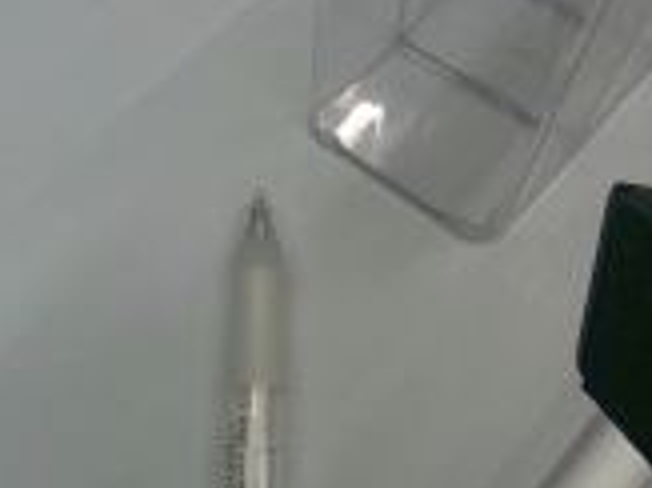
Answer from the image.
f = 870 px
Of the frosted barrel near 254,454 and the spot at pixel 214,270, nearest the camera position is the frosted barrel near 254,454.
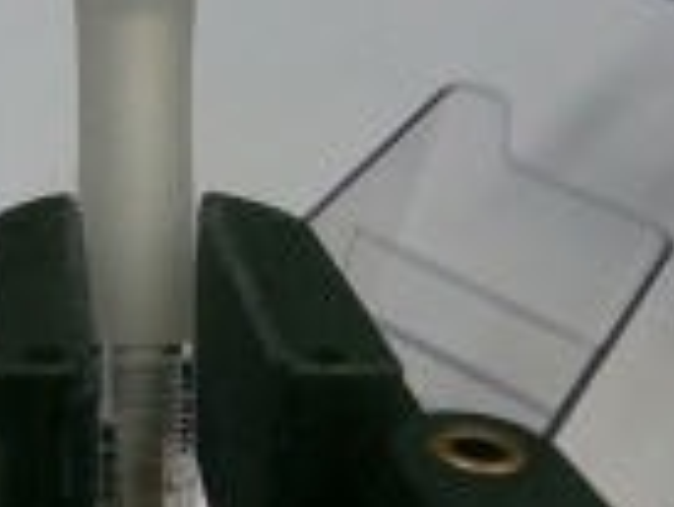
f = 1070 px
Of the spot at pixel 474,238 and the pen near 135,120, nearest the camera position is the pen near 135,120.
